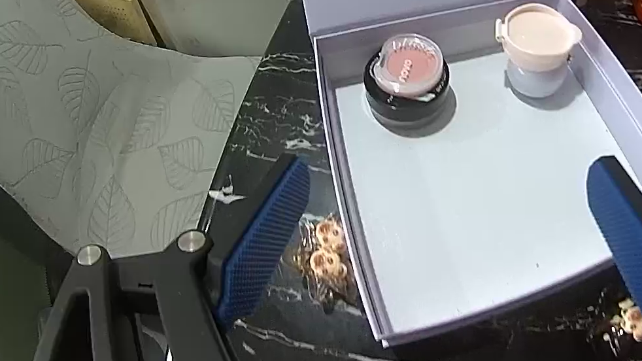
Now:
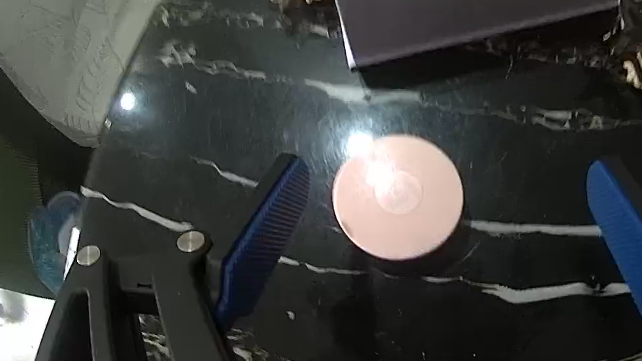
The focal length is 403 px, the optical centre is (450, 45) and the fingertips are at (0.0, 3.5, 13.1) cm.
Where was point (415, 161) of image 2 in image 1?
out of view
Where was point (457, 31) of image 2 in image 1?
[469, 312]
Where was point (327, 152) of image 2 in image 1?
out of view
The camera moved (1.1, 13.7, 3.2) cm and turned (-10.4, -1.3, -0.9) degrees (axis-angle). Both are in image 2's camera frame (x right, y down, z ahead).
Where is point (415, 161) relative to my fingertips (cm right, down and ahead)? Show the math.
Match in image 1: out of view, so can't triangulate
Estimated depth ≈ 15.0 cm
Right of the camera ≈ -1.3 cm
Down from the camera ≈ 4.5 cm
From the fingertips = (right, down, depth) - fingertips = (-1.3, 4.5, 15.0) - (0.0, 3.5, 13.1) = (-1.3, 1.0, 1.9) cm
Would the fingertips close on that exact spot? no
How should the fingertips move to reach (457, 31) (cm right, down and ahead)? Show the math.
Match in image 1: (469, 312)
Lens distortion: too large to triangulate
Estimated depth ≈ 19.9 cm
Right of the camera = (x - centre x) * depth / focal length = (457 - 450) * 19.9 / 403 = 0.3 cm
Down from the camera = (y - centre y) * depth / focal length = (31 - 45) * 19.9 / 403 = -0.7 cm
From the fingertips = (right, down, depth) - fingertips = (0.3, -0.7, 19.9) - (0.0, 3.5, 13.1) = (0.3, -4.2, 6.8) cm
Would the fingertips close on that exact spot? no
